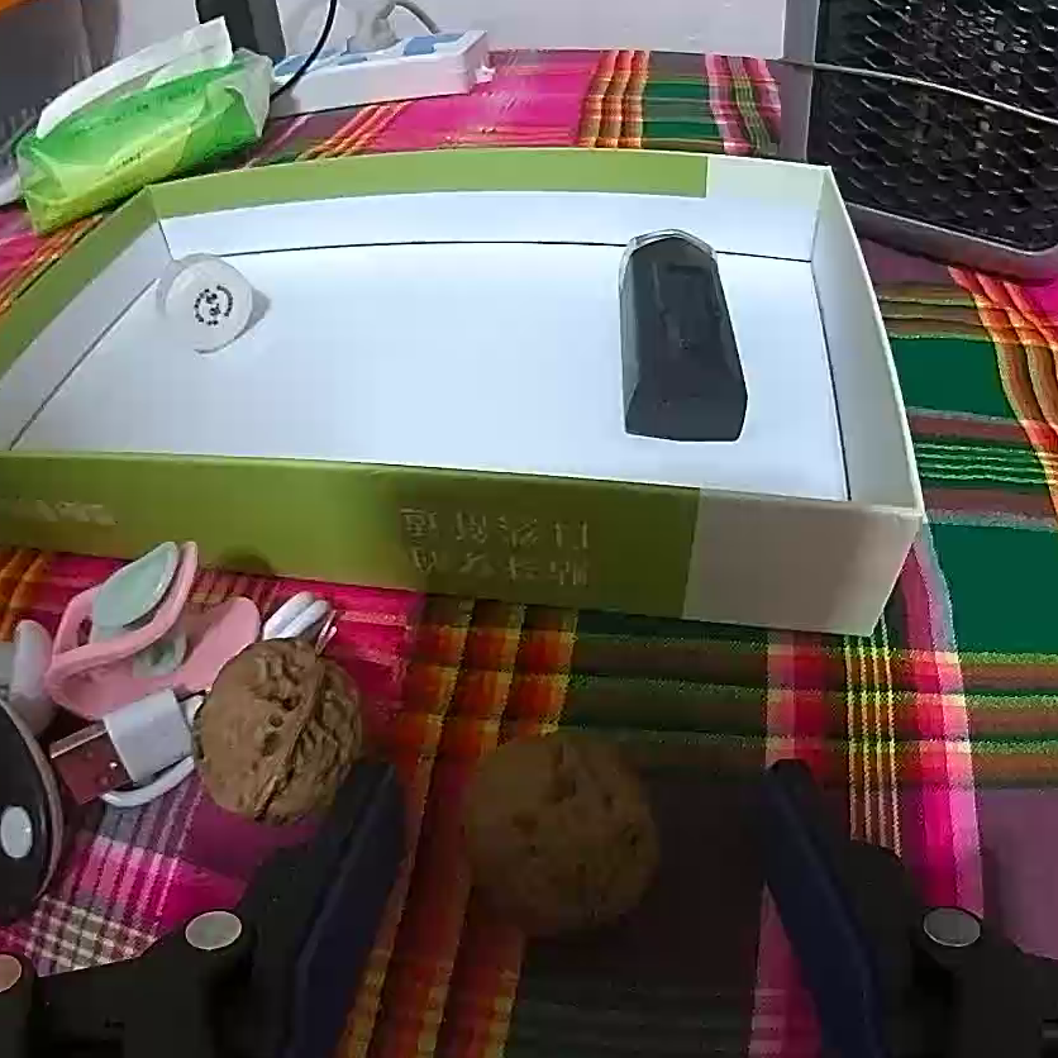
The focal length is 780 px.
1. The green-sided open box @ (276, 518) or the pink-and-white gadget @ (124, 632): which one is nearer the camera?
A) the green-sided open box
B) the pink-and-white gadget
B)
2. Do you know how wide the brown walnut @ (561, 834) is?
A) 3 cm
B) 1 cm
A)
3. Which is farther away in this picture, the power strip @ (390, 68) or the grey fan heater @ (959, 75)?
A) the power strip
B) the grey fan heater
A)
4. Can you estimate how wide the black block @ (681, 341) actually is?
A) 5 cm
B) 3 cm
B)
